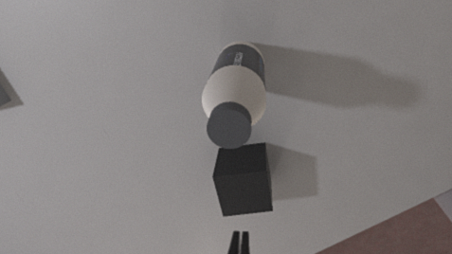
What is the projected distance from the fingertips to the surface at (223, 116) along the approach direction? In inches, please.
3.3 inches.

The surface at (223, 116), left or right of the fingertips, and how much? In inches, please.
0.7 inches left.

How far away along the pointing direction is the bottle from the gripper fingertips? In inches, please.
4.2 inches.

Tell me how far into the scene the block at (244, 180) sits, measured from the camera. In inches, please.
13.2 inches.

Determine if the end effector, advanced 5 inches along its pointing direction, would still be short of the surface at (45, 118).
Yep.

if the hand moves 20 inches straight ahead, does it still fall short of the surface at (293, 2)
Nope.

